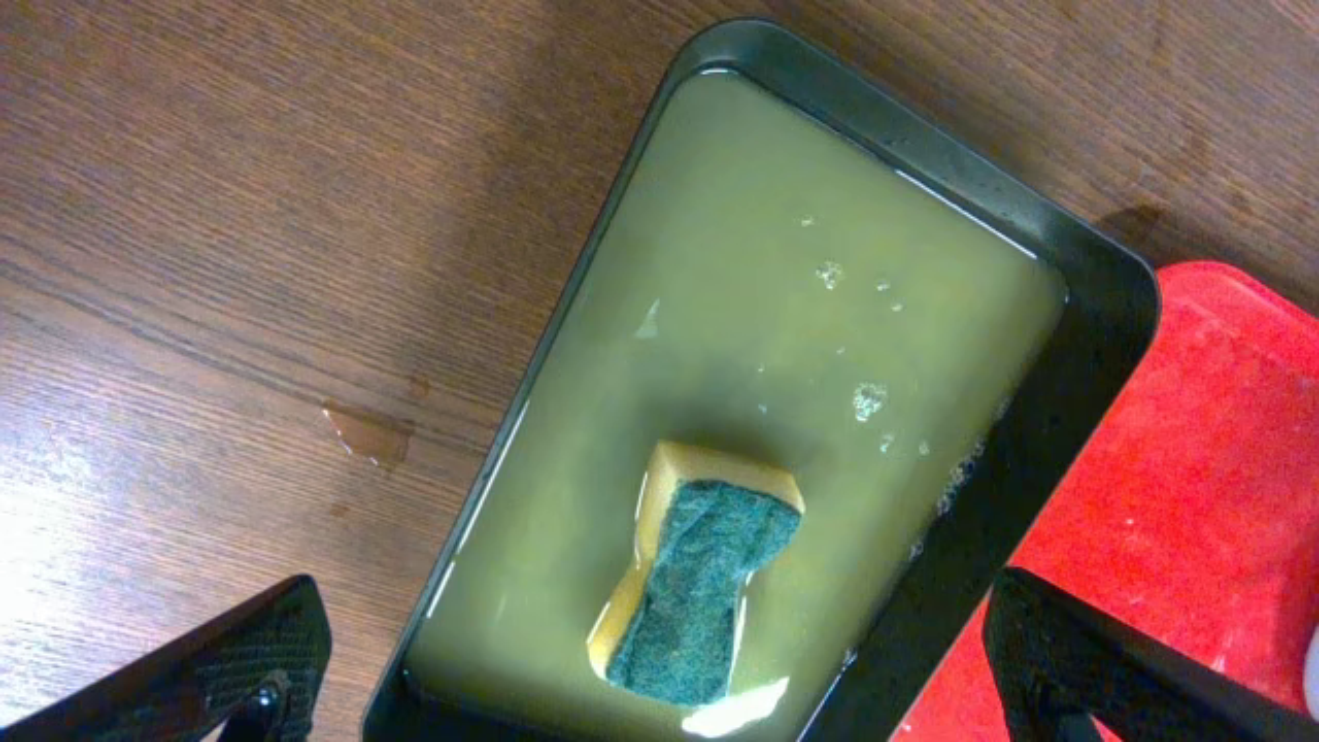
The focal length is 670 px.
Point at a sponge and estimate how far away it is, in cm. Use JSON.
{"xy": [722, 508], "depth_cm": 23.1}
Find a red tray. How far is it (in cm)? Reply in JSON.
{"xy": [1175, 534], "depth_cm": 30.5}
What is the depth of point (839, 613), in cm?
28.4
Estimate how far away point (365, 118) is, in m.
0.208
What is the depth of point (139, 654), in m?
0.244
